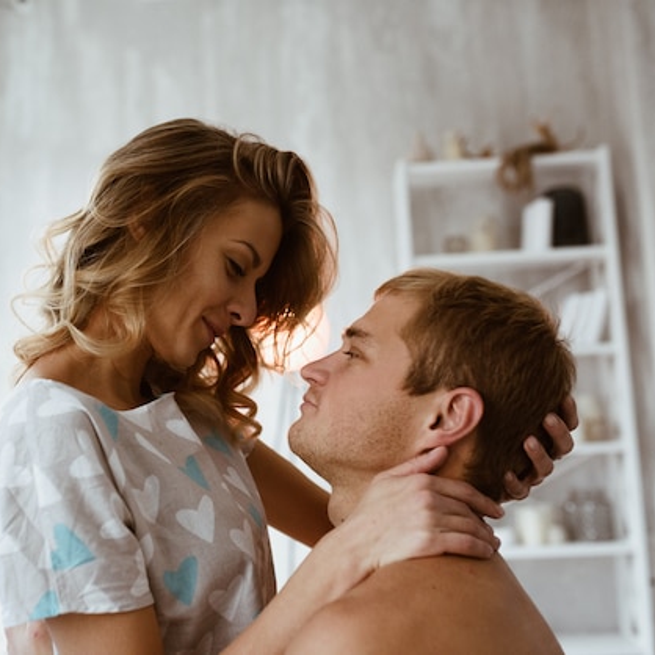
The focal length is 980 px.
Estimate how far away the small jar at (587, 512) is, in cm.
412.9
